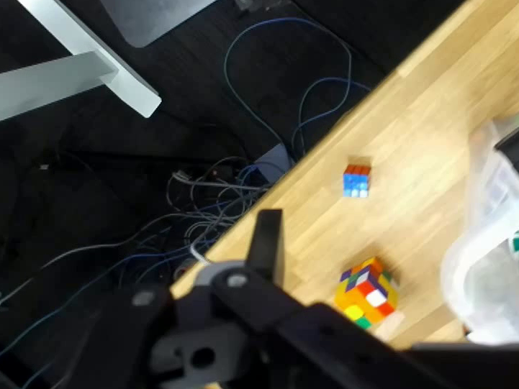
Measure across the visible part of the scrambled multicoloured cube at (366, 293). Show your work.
Real span ≈ 7.3 cm
Edges: (350, 269), (382, 318)
Apparent span = √((382 - 350)² + (318 - 269)²) = 59 px
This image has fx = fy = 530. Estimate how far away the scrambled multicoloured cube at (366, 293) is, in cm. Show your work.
Depth = focal length × real span / apparent span = 530 × 7.3 / 59 = 65.6 cm
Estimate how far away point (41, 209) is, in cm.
173.9
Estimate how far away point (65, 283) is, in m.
1.84
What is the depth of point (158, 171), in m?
1.61
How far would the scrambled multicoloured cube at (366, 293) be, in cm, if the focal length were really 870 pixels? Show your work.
Depth = focal length × real span / apparent span = 870 × 7.3 / 59 = 107.6 cm
